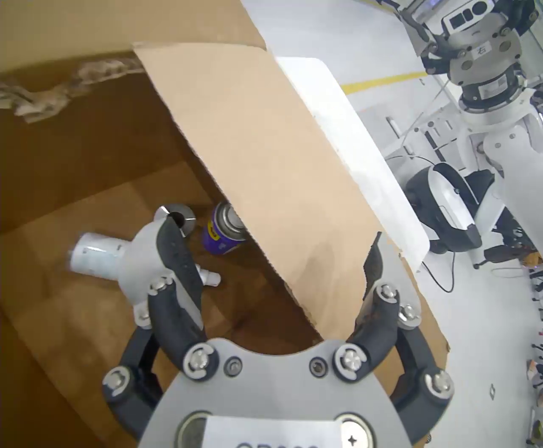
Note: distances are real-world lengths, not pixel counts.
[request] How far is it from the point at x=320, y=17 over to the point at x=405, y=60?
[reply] Around 71 in, point to point.
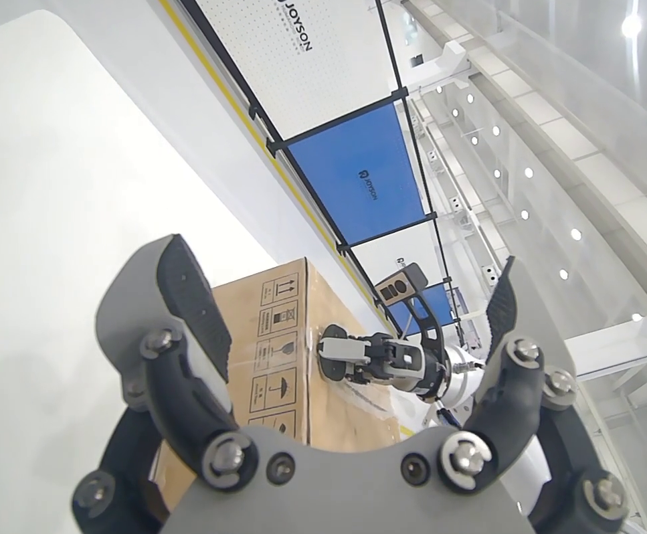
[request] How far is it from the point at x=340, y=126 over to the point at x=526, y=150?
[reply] Around 211 in, point to point.
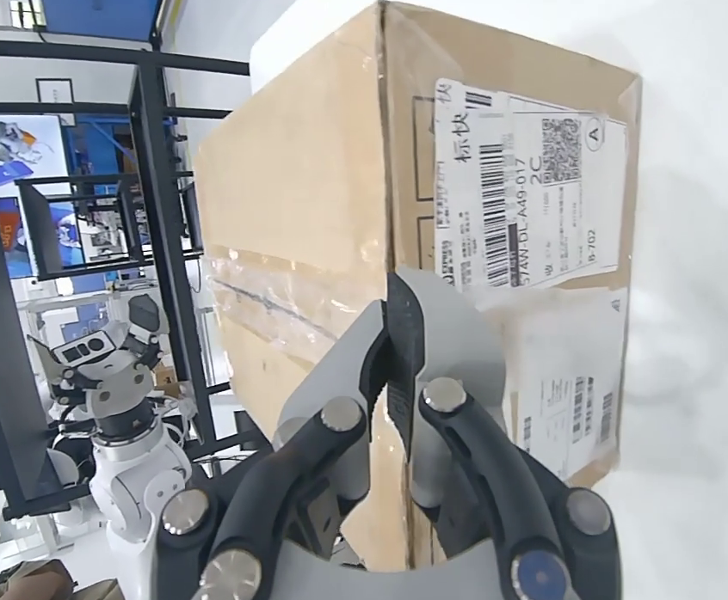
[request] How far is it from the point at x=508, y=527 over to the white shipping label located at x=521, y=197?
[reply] Around 5 in, point to point.
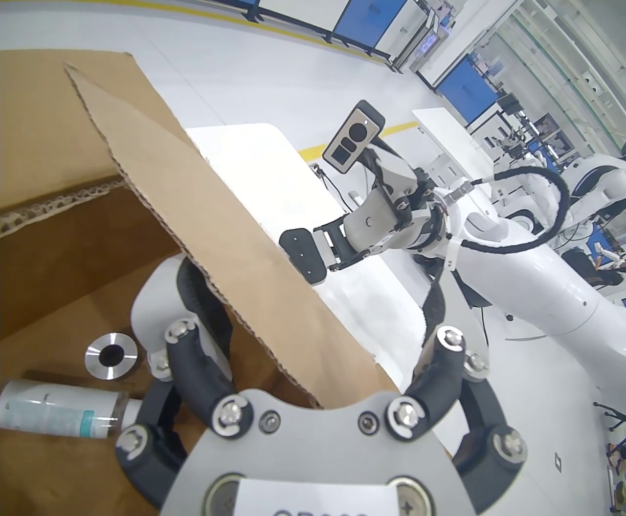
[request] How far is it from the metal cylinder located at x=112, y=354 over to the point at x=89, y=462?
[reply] Around 4 in, point to point.
